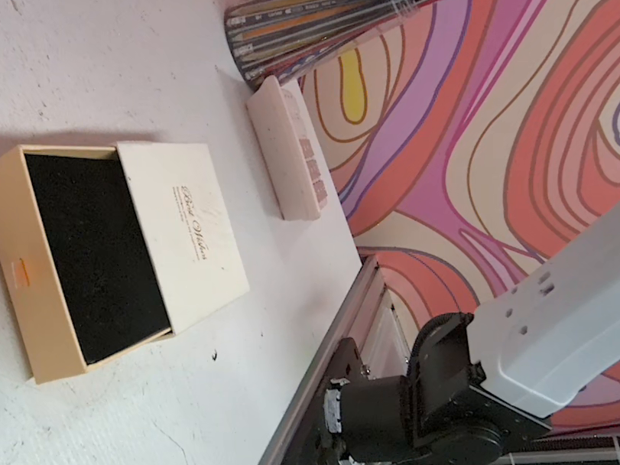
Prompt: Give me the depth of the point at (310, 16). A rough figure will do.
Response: Maybe 18 inches.

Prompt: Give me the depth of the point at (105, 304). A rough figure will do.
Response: Maybe 8 inches.

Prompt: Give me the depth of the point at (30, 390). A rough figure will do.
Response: Maybe 7 inches.

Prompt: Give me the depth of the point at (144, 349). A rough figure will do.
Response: Maybe 10 inches.

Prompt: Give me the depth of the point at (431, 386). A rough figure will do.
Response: Maybe 16 inches.

